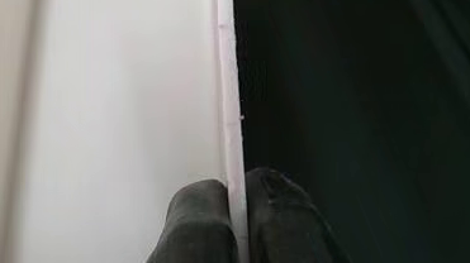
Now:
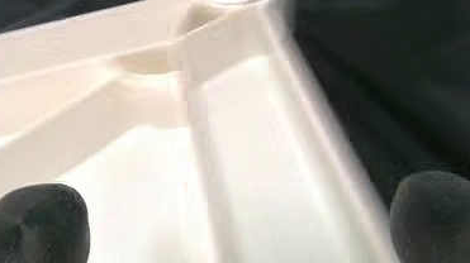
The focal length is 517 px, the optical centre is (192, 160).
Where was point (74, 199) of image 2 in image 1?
on the gripper
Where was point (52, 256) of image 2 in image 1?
on the gripper
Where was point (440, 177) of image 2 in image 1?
on the gripper
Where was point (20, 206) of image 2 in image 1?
on the gripper
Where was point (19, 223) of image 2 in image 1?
on the gripper
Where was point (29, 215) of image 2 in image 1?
on the gripper
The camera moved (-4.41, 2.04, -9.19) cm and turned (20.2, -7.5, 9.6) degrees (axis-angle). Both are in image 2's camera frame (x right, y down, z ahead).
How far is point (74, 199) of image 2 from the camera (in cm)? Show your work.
In image 1: it moves with the camera, so can't triangulate
Depth by eye ≈ 9.8 cm
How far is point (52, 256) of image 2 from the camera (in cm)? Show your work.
In image 1: it moves with the camera, so can't triangulate
Depth by eye ≈ 8.3 cm
